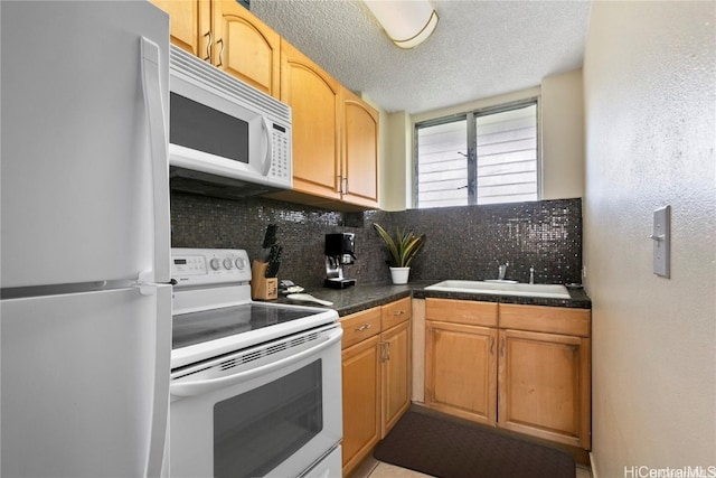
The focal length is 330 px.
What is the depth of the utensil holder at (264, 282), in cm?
171.7
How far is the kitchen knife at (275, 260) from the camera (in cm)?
175.8
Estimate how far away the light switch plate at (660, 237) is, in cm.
57.0
